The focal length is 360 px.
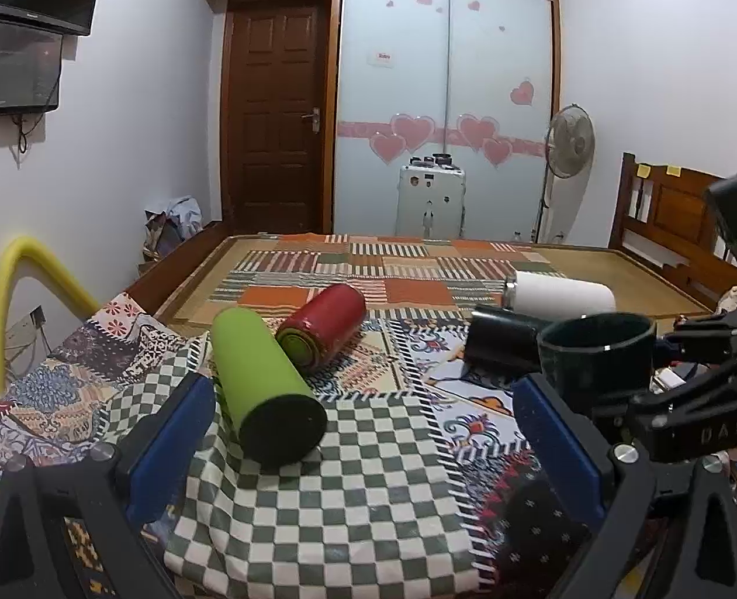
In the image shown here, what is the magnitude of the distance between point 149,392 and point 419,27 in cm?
233.1

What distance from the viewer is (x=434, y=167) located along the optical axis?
1.849 metres

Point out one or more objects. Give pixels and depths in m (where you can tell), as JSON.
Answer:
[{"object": "wooden headboard", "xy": [675, 225]}, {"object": "checked cloth", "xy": [330, 494], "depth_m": 0.216}]

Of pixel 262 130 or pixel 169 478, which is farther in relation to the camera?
pixel 262 130

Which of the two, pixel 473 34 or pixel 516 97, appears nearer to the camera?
pixel 473 34

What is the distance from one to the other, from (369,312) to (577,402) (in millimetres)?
729

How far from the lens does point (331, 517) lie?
19.9 cm

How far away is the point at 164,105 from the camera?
5.421 ft

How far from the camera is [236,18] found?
2.062 meters

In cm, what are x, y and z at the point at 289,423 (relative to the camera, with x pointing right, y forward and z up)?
(-5.2, 22.6, -8.3)

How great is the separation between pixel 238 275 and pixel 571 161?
1.772 m

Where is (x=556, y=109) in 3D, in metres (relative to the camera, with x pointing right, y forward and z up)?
(1.295, 1.954, 1.265)

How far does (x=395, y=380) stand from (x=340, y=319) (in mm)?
81

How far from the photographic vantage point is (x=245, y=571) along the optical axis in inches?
5.99

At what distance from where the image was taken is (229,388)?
9.61 inches

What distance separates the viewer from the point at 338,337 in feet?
1.141

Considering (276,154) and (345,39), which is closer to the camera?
(345,39)

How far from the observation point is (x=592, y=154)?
65.89 inches
